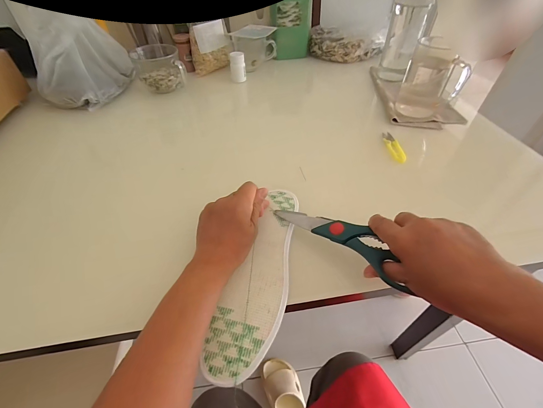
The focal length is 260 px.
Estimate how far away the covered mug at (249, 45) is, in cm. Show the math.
Edges: (233, 47), (276, 47)
Real size ≈ 11.6 cm
Size in the image = 276 − 233 = 43 px
Depth = focal length × real size / size in the image = 260 × 11.6 / 43 = 70.1 cm
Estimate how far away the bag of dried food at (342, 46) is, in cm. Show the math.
Edges: (308, 42), (383, 47)
Real size ≈ 21.7 cm
Size in the image = √((383 − 308)² + (47 − 42)²) = 75 px
Depth = focal length × real size / size in the image = 260 × 21.7 / 75 = 75.2 cm
